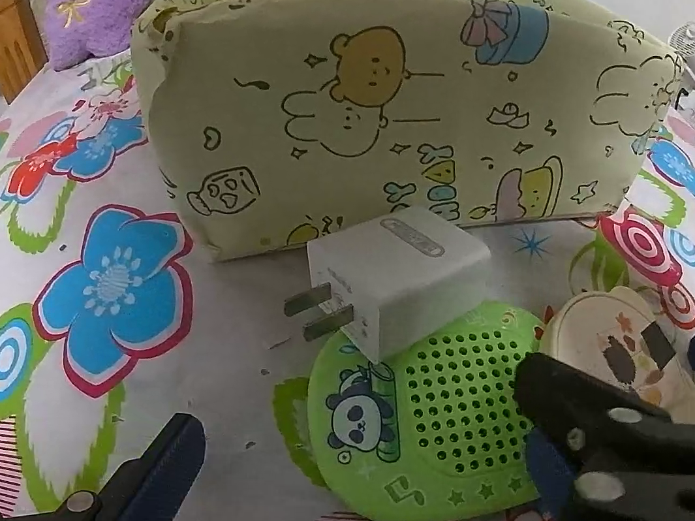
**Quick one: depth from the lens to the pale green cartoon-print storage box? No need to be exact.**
10 centimetres

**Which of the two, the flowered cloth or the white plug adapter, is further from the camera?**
the flowered cloth

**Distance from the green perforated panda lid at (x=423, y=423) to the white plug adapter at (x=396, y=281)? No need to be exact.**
4 centimetres

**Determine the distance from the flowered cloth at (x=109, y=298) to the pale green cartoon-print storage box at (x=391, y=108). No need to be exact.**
13 centimetres

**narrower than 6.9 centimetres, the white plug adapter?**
yes

